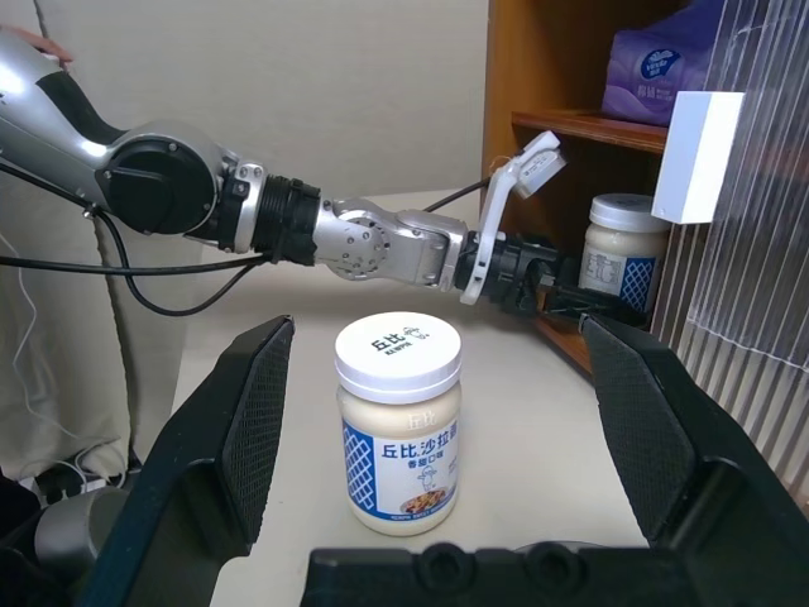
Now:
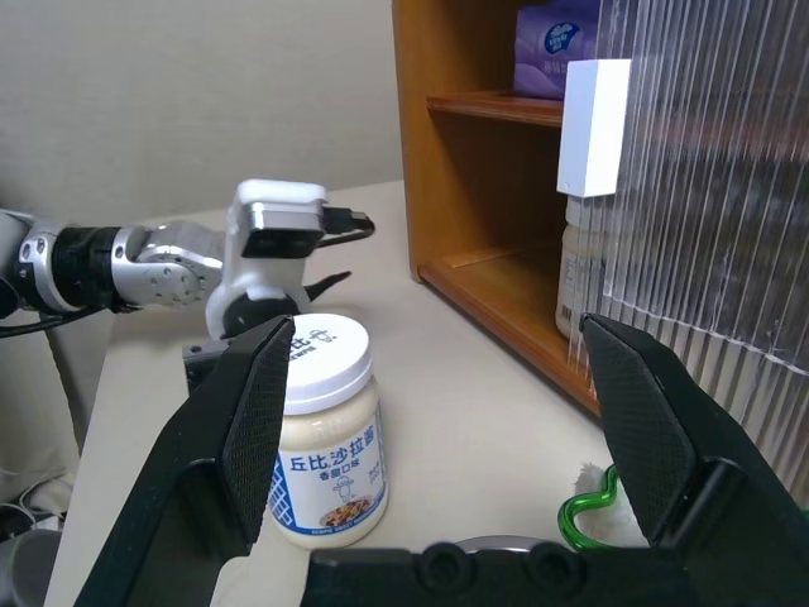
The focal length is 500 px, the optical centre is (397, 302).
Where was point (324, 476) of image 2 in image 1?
[411, 464]
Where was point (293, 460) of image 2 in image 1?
[386, 447]
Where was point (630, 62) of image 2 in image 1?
[743, 95]
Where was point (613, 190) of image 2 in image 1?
[710, 218]
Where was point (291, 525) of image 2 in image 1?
[371, 509]
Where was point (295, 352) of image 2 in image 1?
[392, 346]
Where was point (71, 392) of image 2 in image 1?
[128, 364]
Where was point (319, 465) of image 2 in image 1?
[409, 454]
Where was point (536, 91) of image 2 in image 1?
[625, 114]
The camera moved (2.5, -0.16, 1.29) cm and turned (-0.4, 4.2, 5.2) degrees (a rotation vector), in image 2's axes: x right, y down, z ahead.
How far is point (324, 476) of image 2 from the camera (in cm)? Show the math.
Match in image 1: (411, 464)
Lens distortion: small
Without the rotation = (411, 464) rotated by (0.4, -4.2, -5.2) degrees = (389, 460)
Parallax in x = 389 − 324 = 65 px
Pixels from centre = 389 − 397 = -8 px
Depth = (focal length × move right − pixels from centre × move ahead) ÷ parallax = (500 × 2.5 − (-8) × 1.29) ÷ 65 = (1250 − (-10.32)) ÷ 65 = 1260.32 ÷ 65 = 19.4 cm
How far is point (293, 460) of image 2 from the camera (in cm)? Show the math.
Match in image 1: (386, 447)
Lens distortion: small
Without the rotation = (386, 447) rotated by (0.4, -4.2, -5.2) degrees = (362, 446)
Parallax in x = 362 − 293 = 69 px
Pixels from centre = 362 − 397 = -35 px
Depth = (focal length × move right − pixels from centre × move ahead) ÷ parallax = (500 × 2.5 − (-35) × 1.29) ÷ 69 = (1250 − (-45.15)) ÷ 69 = 1295.15 ÷ 69 = 18.8 cm
